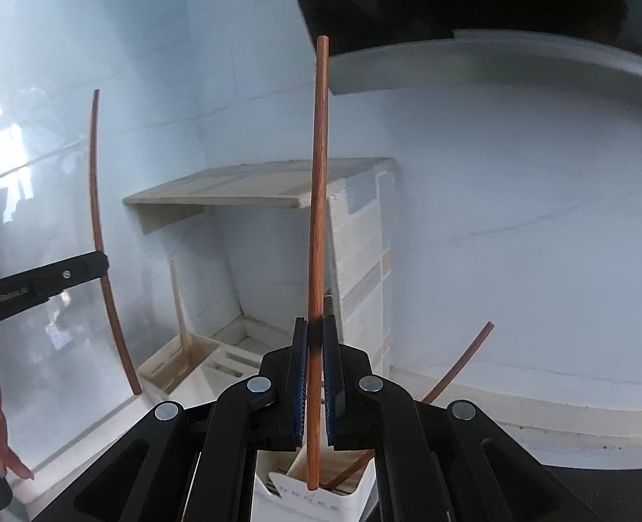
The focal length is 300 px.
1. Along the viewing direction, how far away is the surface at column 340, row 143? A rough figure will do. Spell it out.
Two hundred eighty-four millimetres
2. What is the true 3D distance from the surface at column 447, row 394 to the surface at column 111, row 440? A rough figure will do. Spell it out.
Four hundred ninety millimetres
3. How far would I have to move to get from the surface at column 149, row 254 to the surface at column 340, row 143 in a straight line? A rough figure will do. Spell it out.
Two hundred ninety-four millimetres
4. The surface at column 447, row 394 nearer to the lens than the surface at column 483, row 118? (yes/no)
No
